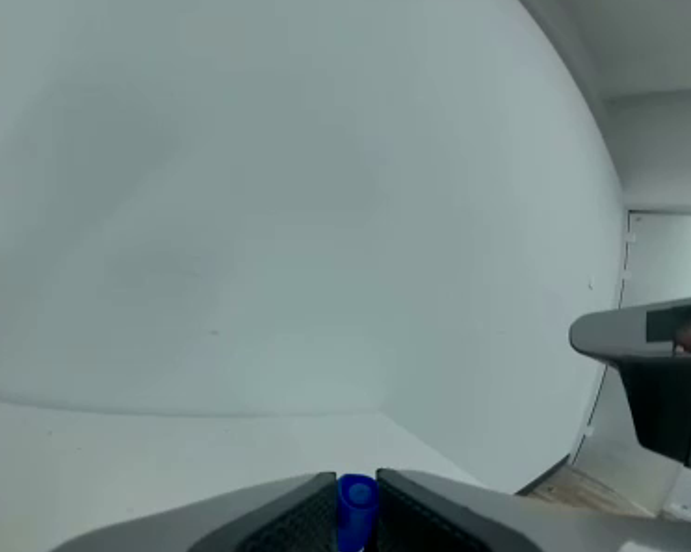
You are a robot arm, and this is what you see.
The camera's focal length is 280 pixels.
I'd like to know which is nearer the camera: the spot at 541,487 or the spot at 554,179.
The spot at 554,179 is in front.

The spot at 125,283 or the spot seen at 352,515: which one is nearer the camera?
That would be the spot seen at 352,515.

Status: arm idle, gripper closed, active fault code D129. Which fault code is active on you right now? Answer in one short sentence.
The active fault code is D129.

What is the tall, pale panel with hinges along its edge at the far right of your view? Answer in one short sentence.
It is a door.

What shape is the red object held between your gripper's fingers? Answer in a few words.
It's blue, not red, and round.

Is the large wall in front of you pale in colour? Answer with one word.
Yes

